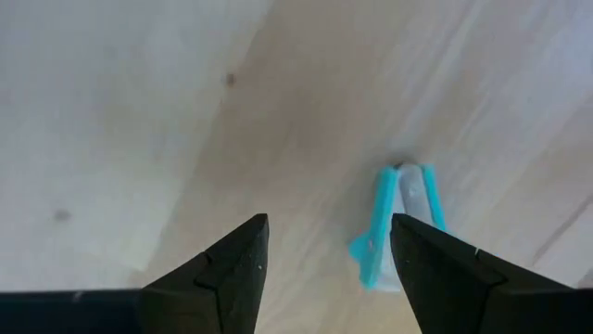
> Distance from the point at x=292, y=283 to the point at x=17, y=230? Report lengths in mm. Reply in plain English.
Just about 121 millimetres.
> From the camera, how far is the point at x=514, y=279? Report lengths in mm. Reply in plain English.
60 millimetres, roughly.
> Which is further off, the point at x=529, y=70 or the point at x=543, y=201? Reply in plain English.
The point at x=543, y=201 is farther.
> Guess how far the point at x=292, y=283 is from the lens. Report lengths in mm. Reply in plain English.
Somewhere near 156 millimetres.
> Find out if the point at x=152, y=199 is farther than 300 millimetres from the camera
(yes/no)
No.
